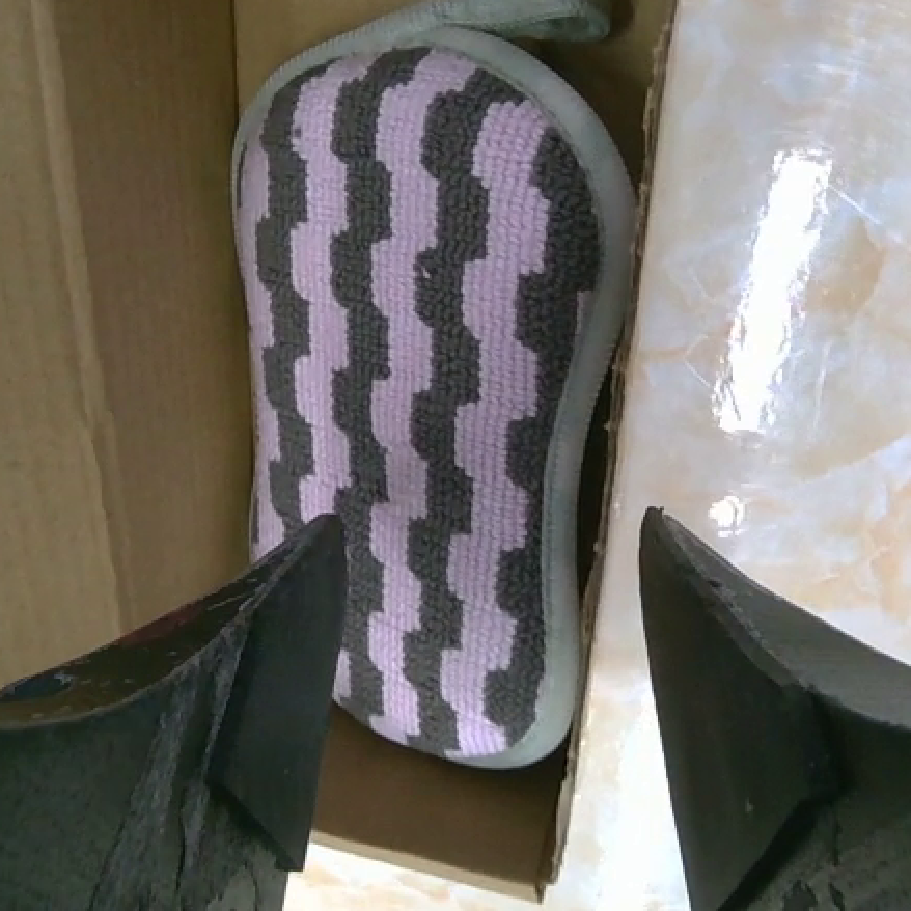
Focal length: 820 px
Does the TCP fall short of the striped pouch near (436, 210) after 2cm along its heading?
a. No b. Yes
b
Which way, and how far, should the hand shift sideways to be centered on the striped pouch, in cm? No need to be exact.
Left 1cm.
